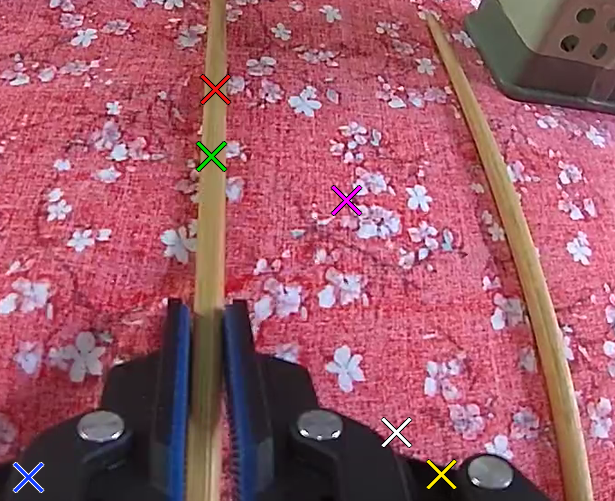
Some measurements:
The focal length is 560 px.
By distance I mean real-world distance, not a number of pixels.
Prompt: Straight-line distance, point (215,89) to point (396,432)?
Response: 5 in or so.

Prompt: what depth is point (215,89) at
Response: Estimated at 7 in.

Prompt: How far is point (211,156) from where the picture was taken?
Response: That's 6 in.

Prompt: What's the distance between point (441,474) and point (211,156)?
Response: Around 4 in, point to point.

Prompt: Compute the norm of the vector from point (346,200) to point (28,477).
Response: Somewhere around 5 in.

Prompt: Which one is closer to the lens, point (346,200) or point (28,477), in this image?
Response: Should be point (28,477).

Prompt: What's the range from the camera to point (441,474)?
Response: Somewhere near 3 in.

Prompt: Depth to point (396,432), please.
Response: 5 in or so.

